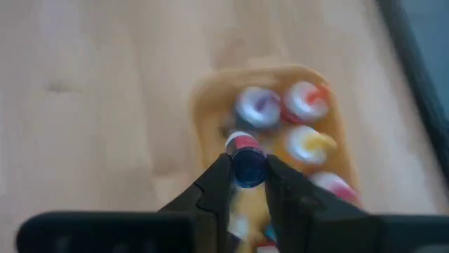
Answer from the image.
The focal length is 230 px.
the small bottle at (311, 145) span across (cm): 3.7
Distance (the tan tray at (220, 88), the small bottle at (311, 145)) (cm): 9.8
